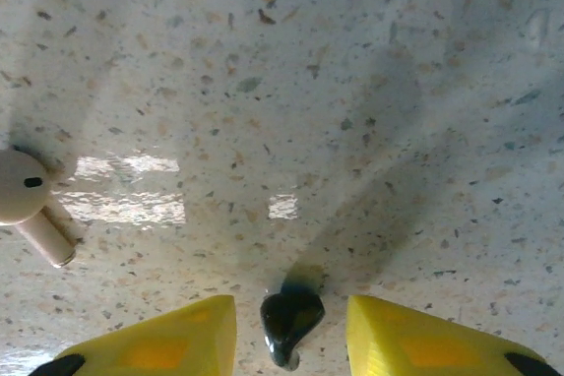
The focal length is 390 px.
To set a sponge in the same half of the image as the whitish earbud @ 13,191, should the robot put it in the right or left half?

left

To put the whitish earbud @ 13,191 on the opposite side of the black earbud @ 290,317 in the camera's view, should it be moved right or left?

right

